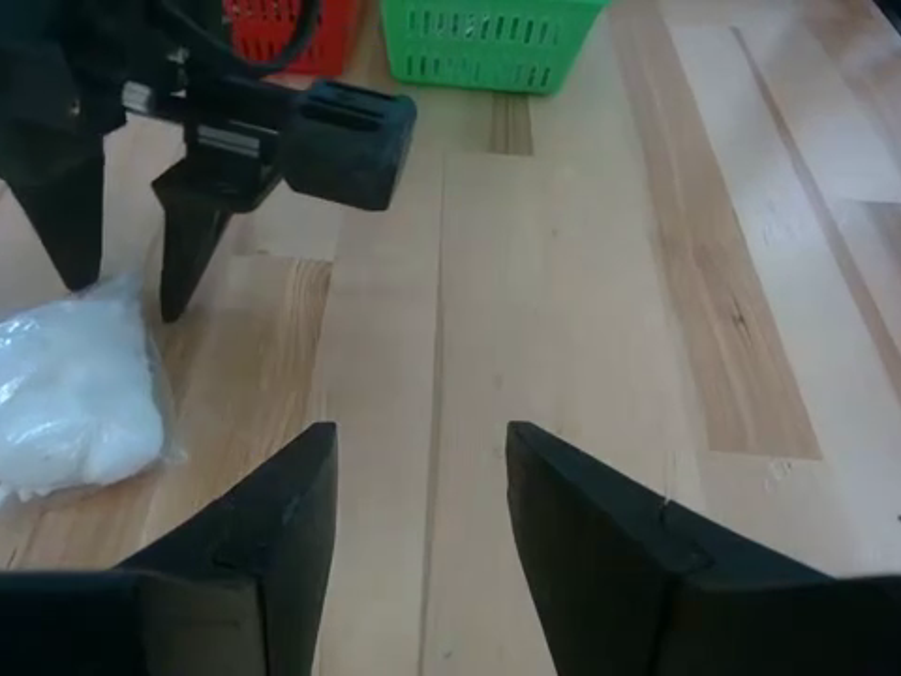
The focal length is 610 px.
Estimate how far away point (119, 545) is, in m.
0.18
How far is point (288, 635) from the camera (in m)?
0.07
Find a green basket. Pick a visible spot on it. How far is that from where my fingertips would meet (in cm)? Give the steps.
Where the fingertips would meet: at (432, 450), depth ~ 11.0 cm
Green basket: at (498, 46), depth ~ 29.9 cm
Forward = object depth - fingertip depth = 29.9 - 11.0 = 18.9 cm
Right of the fingertips ~ 5.1 cm
Down from the fingertips ~ -16.6 cm
Straight-line distance = sqrt(forward**2 + right**2 + down**2) = sqrt(18.9**2 + 5.1**2 + (-16.6)**2) = 25.7 cm
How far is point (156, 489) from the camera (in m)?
0.20
